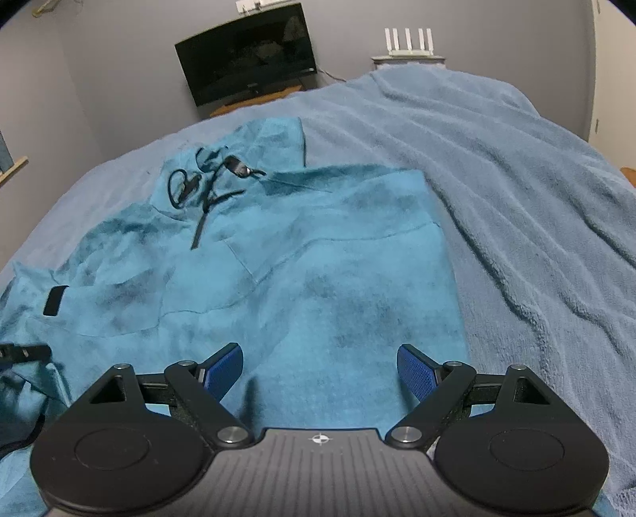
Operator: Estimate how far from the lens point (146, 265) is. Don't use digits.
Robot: three hundred seventy-four millimetres
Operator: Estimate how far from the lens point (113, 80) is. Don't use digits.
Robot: one thousand four hundred millimetres
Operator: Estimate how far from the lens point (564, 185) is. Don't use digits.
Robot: two hundred seventy-four millimetres
